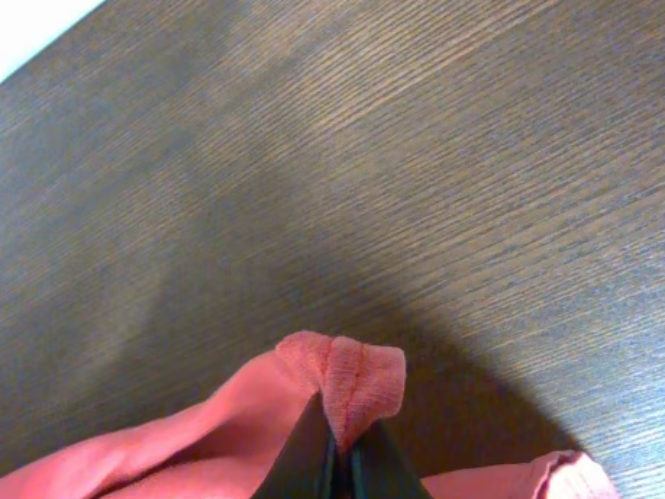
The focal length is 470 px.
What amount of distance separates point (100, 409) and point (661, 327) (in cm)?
28.7

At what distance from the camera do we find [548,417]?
197 mm

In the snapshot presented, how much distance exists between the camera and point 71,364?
0.282 metres

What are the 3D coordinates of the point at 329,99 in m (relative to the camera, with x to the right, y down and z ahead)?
(-0.001, -0.075, 0.233)

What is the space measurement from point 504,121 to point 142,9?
216 millimetres

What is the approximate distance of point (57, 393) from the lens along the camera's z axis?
0.936 ft

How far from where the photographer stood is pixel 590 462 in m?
0.189

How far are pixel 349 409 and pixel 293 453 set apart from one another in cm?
1.6

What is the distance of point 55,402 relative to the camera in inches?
11.24

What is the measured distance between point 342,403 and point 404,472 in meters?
0.020

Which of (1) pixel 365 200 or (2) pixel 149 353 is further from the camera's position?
(2) pixel 149 353

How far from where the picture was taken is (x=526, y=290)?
201 millimetres

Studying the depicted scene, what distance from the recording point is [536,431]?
198 mm

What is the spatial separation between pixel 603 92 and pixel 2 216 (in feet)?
1.145

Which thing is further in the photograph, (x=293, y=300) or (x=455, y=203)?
(x=293, y=300)

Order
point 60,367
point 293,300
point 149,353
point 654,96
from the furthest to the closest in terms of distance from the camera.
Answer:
point 60,367 > point 149,353 > point 293,300 > point 654,96

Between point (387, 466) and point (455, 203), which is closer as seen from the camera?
point (387, 466)

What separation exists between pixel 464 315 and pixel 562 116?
9.6cm

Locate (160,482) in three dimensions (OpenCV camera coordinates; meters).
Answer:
(-0.078, 0.105, 0.214)

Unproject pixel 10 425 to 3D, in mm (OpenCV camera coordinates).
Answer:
(-202, 111, 298)

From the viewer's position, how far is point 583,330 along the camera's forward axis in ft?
0.635

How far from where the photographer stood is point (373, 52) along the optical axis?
226 mm

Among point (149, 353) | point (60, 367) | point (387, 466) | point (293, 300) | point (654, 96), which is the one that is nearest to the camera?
point (387, 466)
